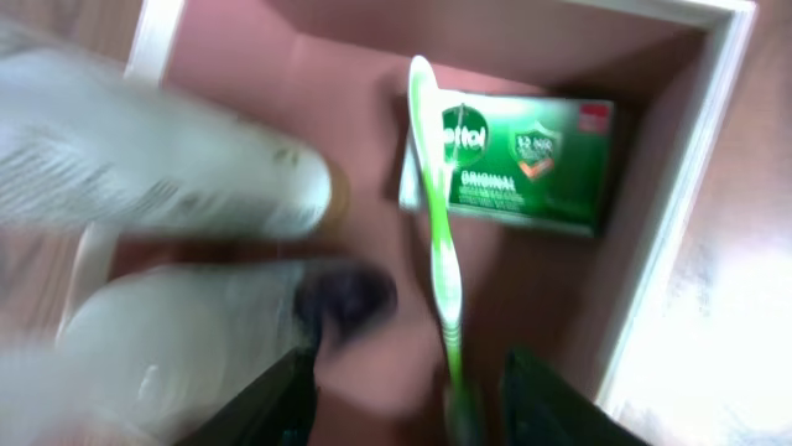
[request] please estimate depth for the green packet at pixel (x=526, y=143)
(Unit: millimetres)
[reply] About 171 millimetres
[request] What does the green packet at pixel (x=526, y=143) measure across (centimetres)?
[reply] About 6.6 centimetres
